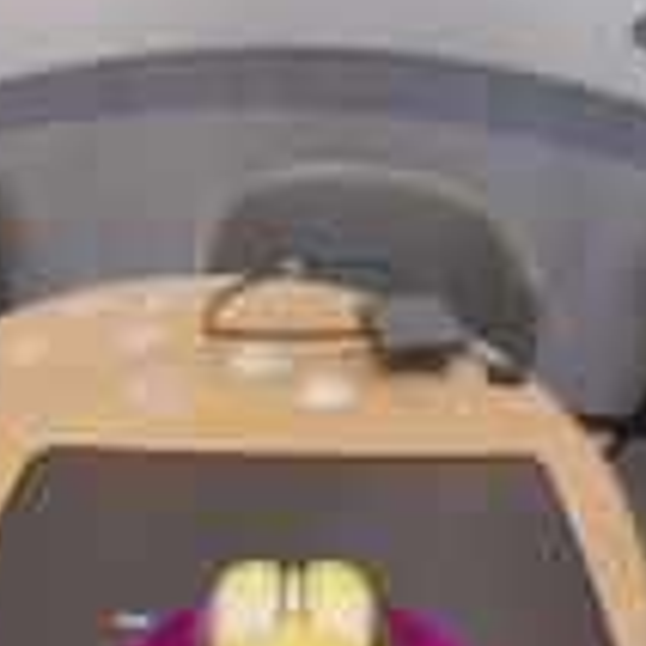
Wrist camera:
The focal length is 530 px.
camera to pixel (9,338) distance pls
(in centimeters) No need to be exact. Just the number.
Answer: 40
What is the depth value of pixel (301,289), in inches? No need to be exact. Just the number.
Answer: 20
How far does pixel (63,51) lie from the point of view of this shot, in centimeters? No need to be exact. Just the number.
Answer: 117
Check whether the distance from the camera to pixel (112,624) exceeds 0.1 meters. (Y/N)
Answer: Y.
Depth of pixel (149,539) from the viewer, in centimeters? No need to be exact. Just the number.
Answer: 23
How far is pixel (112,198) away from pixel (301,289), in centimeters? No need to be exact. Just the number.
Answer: 110
